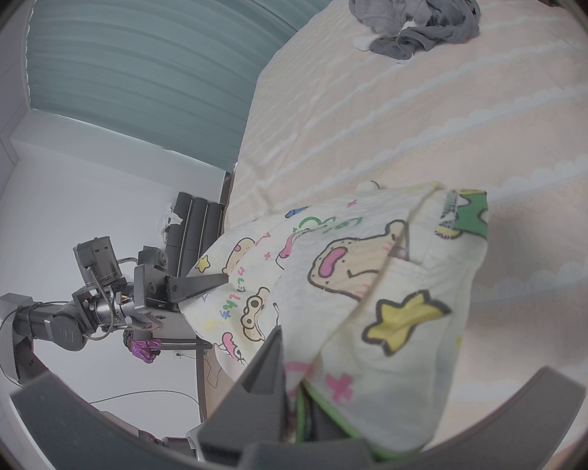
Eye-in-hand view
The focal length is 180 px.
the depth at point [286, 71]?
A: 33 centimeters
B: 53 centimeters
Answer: B
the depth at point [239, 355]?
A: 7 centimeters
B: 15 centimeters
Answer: B
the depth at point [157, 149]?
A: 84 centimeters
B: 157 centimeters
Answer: B
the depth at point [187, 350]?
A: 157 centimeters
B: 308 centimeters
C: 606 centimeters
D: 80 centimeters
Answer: A
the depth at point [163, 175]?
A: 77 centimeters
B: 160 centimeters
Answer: B
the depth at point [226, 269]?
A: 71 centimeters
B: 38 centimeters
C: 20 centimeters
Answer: C
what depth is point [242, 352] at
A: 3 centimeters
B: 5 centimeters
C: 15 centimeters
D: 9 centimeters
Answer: C
